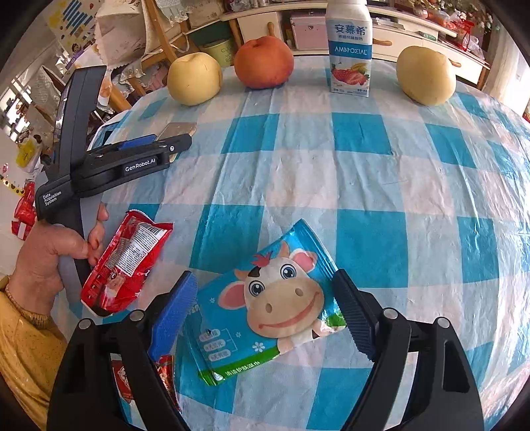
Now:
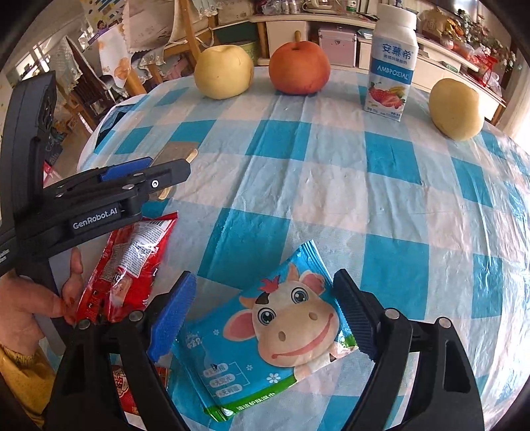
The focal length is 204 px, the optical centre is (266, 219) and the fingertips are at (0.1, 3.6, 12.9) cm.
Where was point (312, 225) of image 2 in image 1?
[284, 208]
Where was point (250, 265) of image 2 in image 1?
[232, 252]
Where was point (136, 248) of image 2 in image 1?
[132, 251]
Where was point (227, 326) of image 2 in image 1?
[222, 295]
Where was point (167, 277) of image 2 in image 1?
[164, 273]
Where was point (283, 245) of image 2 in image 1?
[259, 230]
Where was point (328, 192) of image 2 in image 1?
[297, 175]
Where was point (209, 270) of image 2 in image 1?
[199, 262]
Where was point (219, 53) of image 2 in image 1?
[186, 62]
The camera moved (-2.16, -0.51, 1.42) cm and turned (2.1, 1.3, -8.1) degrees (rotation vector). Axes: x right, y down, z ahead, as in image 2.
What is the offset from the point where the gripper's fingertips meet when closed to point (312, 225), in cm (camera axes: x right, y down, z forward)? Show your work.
Match in image 1: (284, 208)
Lens distortion: small
Corrected for the turn = (284, 208) rotated by (-2.1, -1.3, 8.1) degrees = (280, 218)
Shift in x = 280 − 312 = -32 px
Pixels from centre = 280 − 266 = 14 px
Depth = (focal length × move right − pixels from centre × move ahead) ÷ shift = (204 × (-2.16) − 14 × 1.42) ÷ (-32) = (-440.64 − 19.88) ÷ (-32) = -460.52 ÷ (-32) = 14.4 cm
Right of the camera = (x − centre x) × depth ÷ focal length = (312 − 266) × 14.4 ÷ 204 = 3.2 cm
Down from the camera = (y − centre y) × depth ÷ focal length = (225 − 219) × 14.4 ÷ 204 = 0.4 cm
Offset = (right, down, depth) − fingertips = (3.2, 0.4, 14.4) − (0.1, 3.6, 12.9) = (3.1, -3.2, 1.5) cm
Between the fingers? no
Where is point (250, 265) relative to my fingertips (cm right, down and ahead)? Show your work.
Match in image 1: (232, 252)
Lens distortion: small
Corrected for the turn = (232, 252) rotated by (-2.1, -1.3, 8.1) degrees = (222, 254)
Shift in x = 222 − 250 = -28 px
Pixels from centre = 222 − 266 = -44 px
Depth = (focal length × move right − pixels from centre × move ahead) ÷ shift = (204 × (-2.16) − (-44) × 1.42) ÷ (-28) = (-440.64 − (-62.48)) ÷ (-28) = -378.16 ÷ (-28) = 13.5 cm
Right of the camera = (x − centre x) × depth ÷ focal length = (250 − 266) × 13.5 ÷ 204 = -1.1 cm
Down from the camera = (y − centre y) × depth ÷ focal length = (265 − 219) × 13.5 ÷ 204 = 3.0 cm
Offset = (right, down, depth) − fingertips = (-1.1, 3.0, 13.5) − (0.1, 3.6, 12.9) = (-1.2, -0.6, 0.6) cm
Between the fingers? maybe
